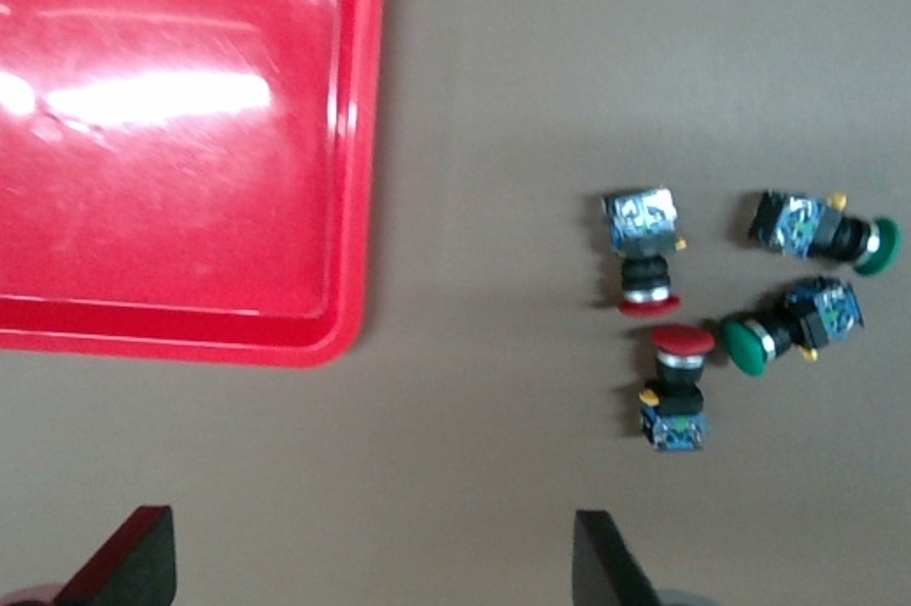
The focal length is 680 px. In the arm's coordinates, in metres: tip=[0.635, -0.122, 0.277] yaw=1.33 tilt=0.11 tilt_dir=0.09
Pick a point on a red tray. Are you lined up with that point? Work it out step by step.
Red tray: pixel (114, 74)
Where the gripper would land: (385, 304)
Error right in the image ~ -0.156 m
Error up in the image ~ 0.146 m
Image right, in the arm's axes = (cos(yaw), sin(yaw)) = (cos(1.33), sin(1.33)) = (0.238, 0.971)
Image up, in the arm's axes = (-sin(yaw), cos(yaw)) = (-0.971, 0.238)
Move = error right * image right + error up * image up = -0.156 * (0.238, 0.971) + 0.146 * (-0.971, 0.238) = (-0.179, -0.117) m
New position = tip + move = (0.635, -0.122) + (-0.179, -0.117) = (0.456, -0.239) m
Length of the move = sqrt((-0.179)**2 + (-0.117)**2) = 0.214 m
Lined up (within 0.02 m)? 0.214 >= 0.02, so no
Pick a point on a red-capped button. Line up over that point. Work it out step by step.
Red-capped button: pixel (678, 338)
Where the gripper would land: (385, 304)
Error right in the image ~ 0.186 m
Error up in the image ~ -0.023 m
Image right, in the arm's axes = (cos(yaw), sin(yaw)) = (cos(1.33), sin(1.33)) = (0.238, 0.971)
Image up, in the arm's axes = (-sin(yaw), cos(yaw)) = (-0.971, 0.238)
Move = error right * image right + error up * image up = 0.186 * (0.238, 0.971) + (-0.023) * (-0.971, 0.238) = (0.067, 0.175) m
New position = tip + move = (0.635, -0.122) + (0.067, 0.175) = (0.702, 0.053) m
Length of the move = sqrt(0.067**2 + 0.175**2) = 0.187 m
Lined up to begin with (within 0.02 m)? 0.187 >= 0.02, so no
